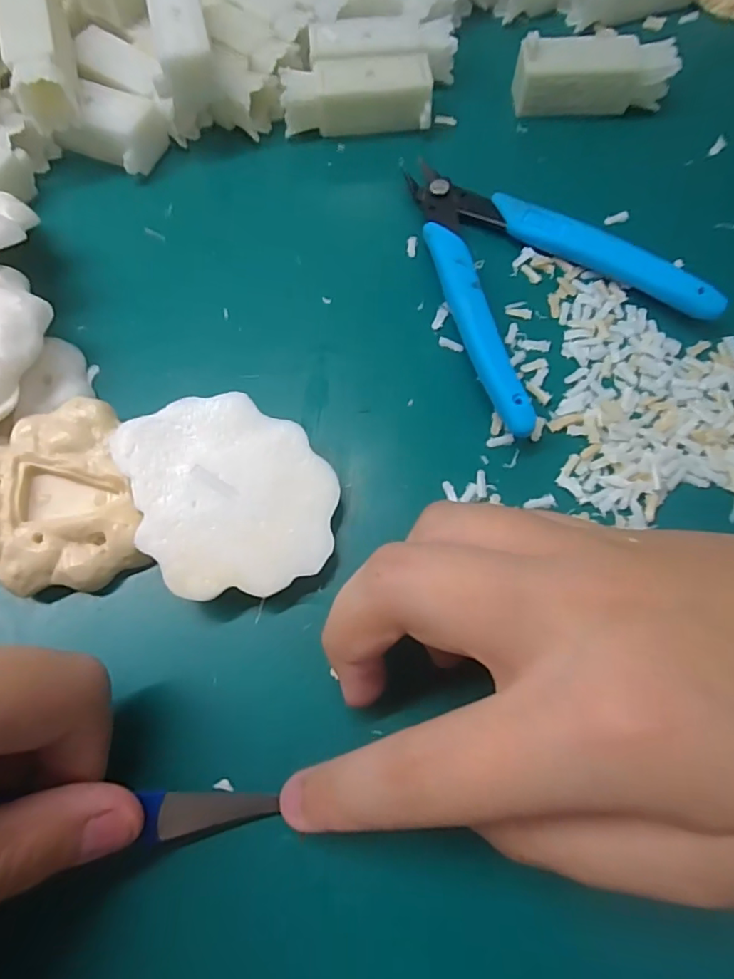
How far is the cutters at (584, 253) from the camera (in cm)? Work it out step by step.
Edge pixels: (407, 176), (725, 307)
Actual size ≈ 12.5 cm
Size in pixels = √((725 − 407)² + (307 − 176)²) = 344 px
Focal length ≈ 540 px
Depth = focal length × actual size ÷ size in pixels = 540 × 12.5 ÷ 344 = 19.6 cm
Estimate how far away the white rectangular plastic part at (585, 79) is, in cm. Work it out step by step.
Edge pixels: (513, 72), (680, 70)
Actual size ≈ 6.9 cm
Size in pixels = √((680 − 513)² + (72 − 70)²) = 167 px
Depth = focal length × actual size ÷ size in pixels = 540 × 6.9 ÷ 167 = 22.3 cm
